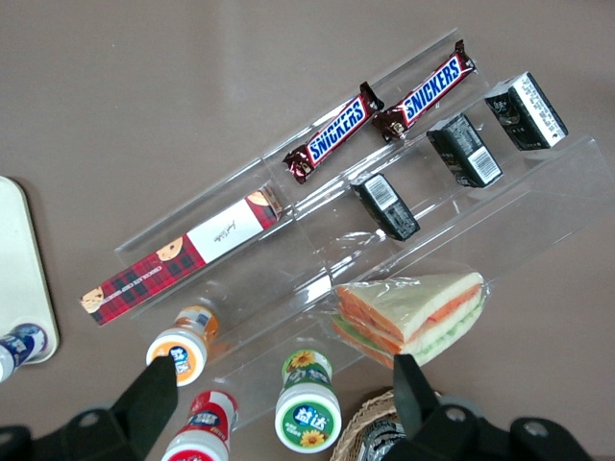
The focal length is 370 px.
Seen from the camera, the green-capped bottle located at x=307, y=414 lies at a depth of 30.2 cm.
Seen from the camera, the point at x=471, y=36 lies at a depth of 47.6 cm.
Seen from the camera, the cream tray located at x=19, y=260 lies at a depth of 50.9 cm.
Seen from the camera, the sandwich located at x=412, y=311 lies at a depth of 28.3 cm.
